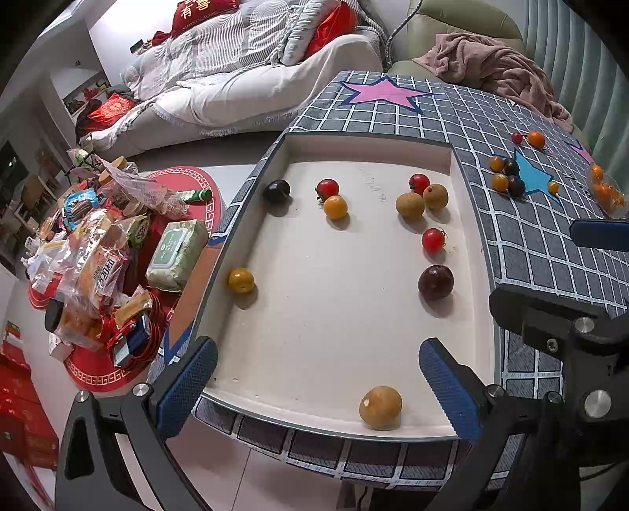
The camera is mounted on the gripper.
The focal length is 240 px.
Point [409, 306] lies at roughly 174 mm from the camera.
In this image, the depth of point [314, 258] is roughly 205 mm.
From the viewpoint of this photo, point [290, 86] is 809 mm away.
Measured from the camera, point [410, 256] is 194 mm away.
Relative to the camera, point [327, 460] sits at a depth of 124 mm.
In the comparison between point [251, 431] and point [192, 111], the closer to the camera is point [251, 431].
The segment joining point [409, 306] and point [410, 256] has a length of 45 mm.
